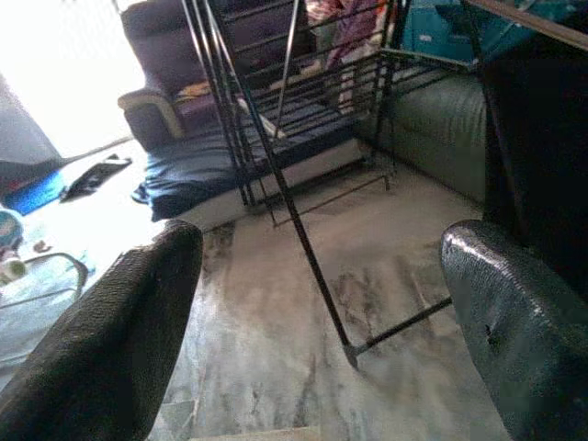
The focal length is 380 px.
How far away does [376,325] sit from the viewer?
95.8cm

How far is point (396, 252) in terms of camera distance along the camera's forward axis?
1151 millimetres

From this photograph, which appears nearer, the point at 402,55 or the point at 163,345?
the point at 163,345

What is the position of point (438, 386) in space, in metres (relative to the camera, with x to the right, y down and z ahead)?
(0.307, 0.364, 0.805)

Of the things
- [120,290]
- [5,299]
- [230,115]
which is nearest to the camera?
[120,290]

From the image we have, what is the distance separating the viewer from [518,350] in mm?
67

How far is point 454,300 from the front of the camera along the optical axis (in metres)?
0.094

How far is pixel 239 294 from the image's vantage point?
1157 millimetres

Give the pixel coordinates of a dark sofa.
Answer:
[175, 102]

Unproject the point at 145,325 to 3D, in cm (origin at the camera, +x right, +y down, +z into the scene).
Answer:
(-2.7, 1.9, 6.6)

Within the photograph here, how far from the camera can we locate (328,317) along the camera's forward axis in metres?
1.012

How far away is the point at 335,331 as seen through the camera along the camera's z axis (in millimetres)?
972

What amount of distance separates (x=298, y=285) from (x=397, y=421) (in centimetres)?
47.2

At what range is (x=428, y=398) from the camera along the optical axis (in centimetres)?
79.1

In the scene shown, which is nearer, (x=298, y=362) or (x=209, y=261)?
(x=298, y=362)

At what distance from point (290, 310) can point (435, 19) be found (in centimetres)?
92.7

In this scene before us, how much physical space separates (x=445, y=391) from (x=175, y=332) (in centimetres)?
86.1

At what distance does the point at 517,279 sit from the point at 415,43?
129.8cm
